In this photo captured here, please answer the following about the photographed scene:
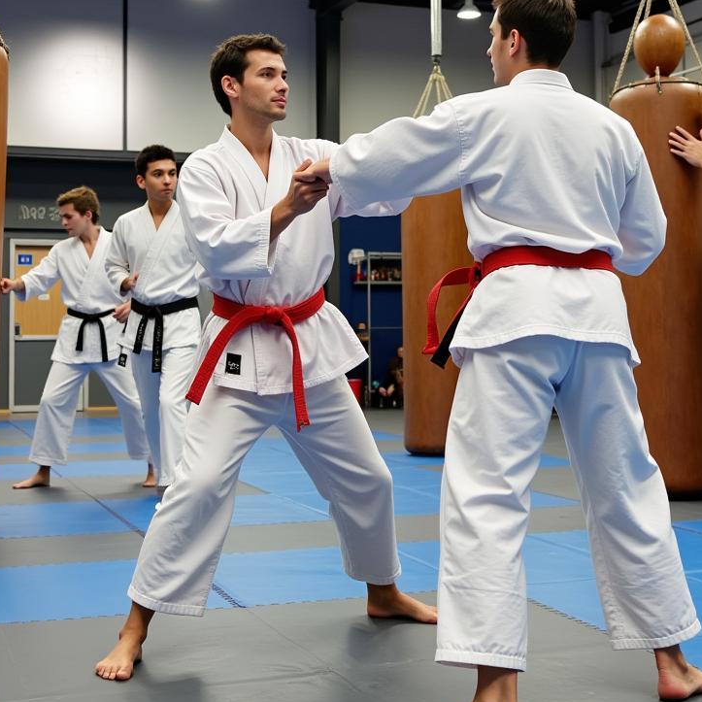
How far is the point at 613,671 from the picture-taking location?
2646mm

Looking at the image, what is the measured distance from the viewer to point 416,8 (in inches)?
550

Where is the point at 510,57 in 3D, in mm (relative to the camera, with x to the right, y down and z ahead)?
(351, -647, 2378)

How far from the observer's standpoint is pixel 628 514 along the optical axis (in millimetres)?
2347

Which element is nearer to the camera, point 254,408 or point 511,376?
point 511,376

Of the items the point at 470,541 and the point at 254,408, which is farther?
the point at 254,408

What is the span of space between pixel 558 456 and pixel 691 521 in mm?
2868

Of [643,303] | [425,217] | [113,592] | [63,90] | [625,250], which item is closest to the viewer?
[625,250]

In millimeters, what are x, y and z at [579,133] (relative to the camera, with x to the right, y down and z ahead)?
(485, -462, 2296)

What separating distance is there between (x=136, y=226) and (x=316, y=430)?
2808 millimetres

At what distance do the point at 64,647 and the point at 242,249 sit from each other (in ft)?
3.83

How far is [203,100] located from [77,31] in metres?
1.64

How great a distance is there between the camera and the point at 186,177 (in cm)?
279

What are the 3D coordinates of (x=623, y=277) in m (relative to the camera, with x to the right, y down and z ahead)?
(1.40, -0.38, 5.58)

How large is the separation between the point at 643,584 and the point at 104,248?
476 centimetres

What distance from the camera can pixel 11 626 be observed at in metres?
3.11

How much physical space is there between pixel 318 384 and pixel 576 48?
1272 cm

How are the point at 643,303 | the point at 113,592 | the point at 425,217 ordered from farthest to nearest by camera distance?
1. the point at 425,217
2. the point at 643,303
3. the point at 113,592

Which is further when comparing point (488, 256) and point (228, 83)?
point (228, 83)

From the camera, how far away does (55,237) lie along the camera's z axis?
12659 mm

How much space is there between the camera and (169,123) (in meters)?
12.9

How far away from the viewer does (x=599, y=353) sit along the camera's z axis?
231 cm

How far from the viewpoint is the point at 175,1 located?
1298 centimetres
